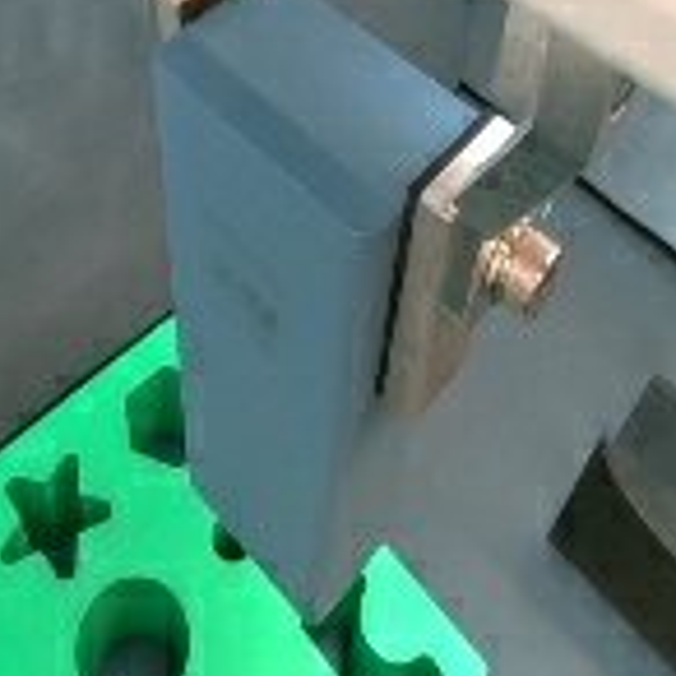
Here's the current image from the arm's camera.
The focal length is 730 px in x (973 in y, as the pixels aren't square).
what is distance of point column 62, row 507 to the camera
About 37.3 centimetres.

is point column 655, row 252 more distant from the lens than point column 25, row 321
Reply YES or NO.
YES.

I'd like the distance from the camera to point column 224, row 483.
About 17.8 centimetres.

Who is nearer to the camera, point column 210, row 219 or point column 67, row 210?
Point column 210, row 219.

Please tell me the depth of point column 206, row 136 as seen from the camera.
About 12.5 centimetres.

